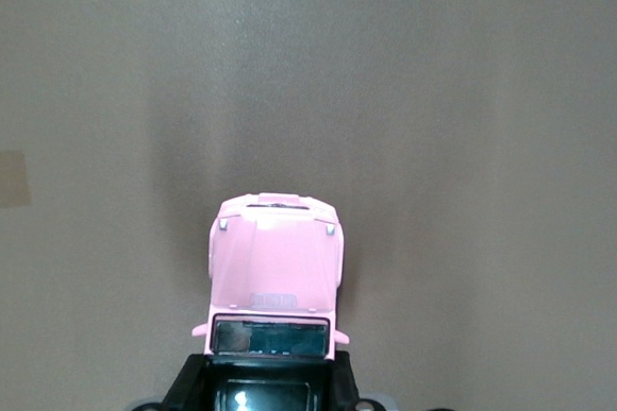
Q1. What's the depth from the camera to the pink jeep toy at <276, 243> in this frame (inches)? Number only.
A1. 5.6

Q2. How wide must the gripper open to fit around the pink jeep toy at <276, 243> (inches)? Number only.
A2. 1.8

